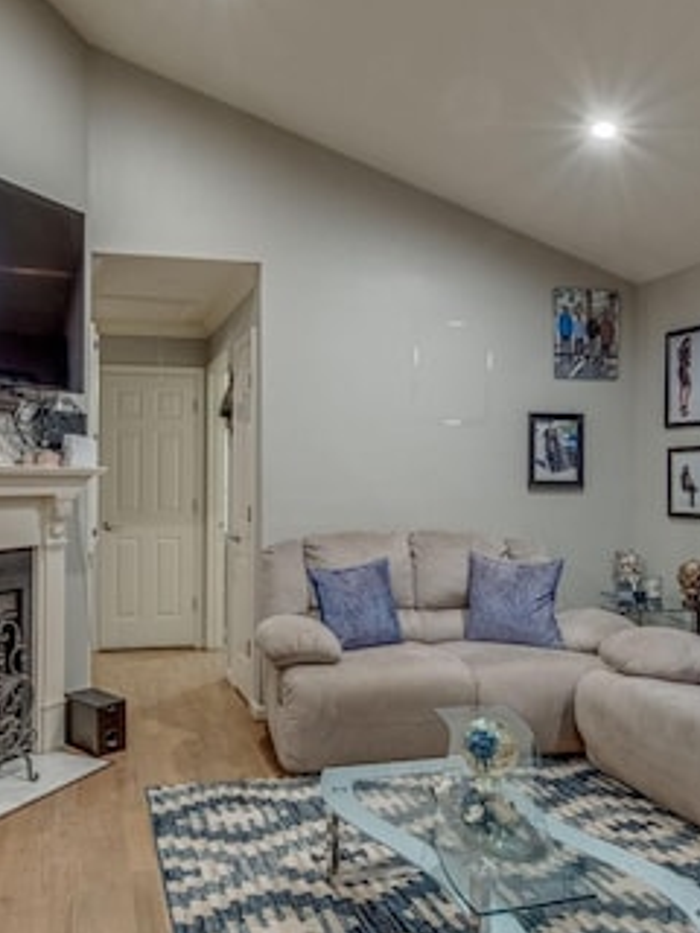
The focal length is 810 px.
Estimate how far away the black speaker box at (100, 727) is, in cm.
358.4
